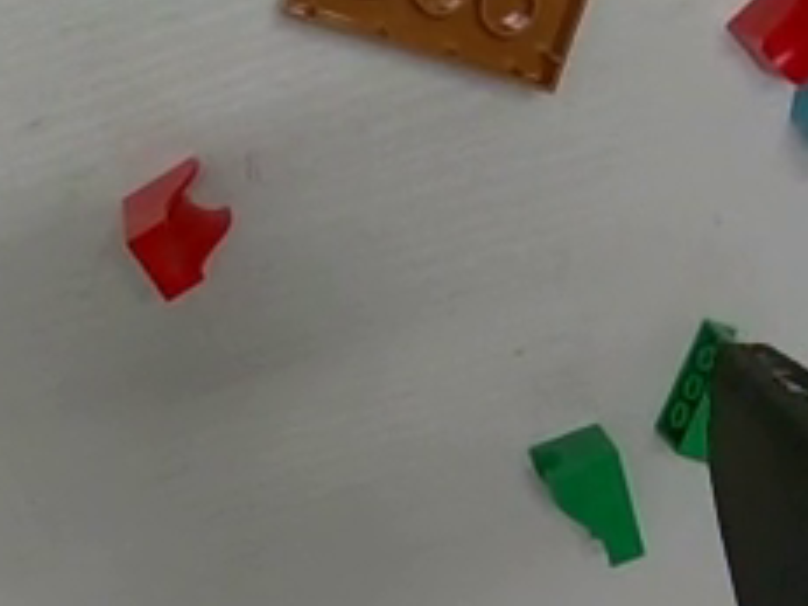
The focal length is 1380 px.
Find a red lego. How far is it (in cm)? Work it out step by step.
Location: (173, 236)
Edge pixels: (151, 185), (205, 271)
Size in the image = √((205 - 151)² + (271 - 185)²) = 102 px
Physical size ≈ 2.3 cm
Distance = focal length × physical size / size in the image = 1380 × 2.3 / 102 = 31.1 cm
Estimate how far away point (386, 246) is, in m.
0.325
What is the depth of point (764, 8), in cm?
31.8
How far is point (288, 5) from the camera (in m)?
0.293
